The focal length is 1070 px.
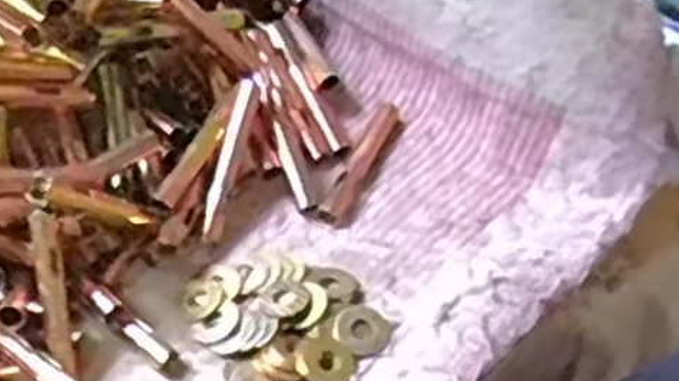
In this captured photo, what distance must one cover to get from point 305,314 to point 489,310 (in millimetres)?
86

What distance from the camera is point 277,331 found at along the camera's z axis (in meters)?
0.485

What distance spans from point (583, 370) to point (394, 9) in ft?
0.707

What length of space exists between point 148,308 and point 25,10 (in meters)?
0.151

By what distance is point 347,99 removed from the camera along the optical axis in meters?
0.606

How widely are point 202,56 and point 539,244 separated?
0.205 m

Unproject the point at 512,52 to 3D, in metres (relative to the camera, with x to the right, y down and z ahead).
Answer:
(0.085, -0.068, 0.553)

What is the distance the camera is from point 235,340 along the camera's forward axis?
0.481 m

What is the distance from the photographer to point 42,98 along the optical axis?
0.501m

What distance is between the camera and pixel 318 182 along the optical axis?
0.562 metres

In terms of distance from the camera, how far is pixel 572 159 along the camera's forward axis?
0.557 m

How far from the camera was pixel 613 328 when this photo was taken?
59.0 centimetres

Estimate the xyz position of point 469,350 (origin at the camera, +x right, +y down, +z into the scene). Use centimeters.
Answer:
(5.8, 7.2, 48.5)

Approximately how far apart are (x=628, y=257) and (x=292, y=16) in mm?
227

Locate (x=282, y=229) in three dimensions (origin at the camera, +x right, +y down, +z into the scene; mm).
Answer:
(-29, 20, 542)

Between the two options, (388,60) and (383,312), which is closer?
(383,312)

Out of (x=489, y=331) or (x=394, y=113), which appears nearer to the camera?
(x=489, y=331)

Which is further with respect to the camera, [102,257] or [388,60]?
[388,60]

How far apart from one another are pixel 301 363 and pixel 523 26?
0.677 ft

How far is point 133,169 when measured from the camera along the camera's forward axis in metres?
0.526

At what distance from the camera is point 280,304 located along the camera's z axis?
49.1 centimetres
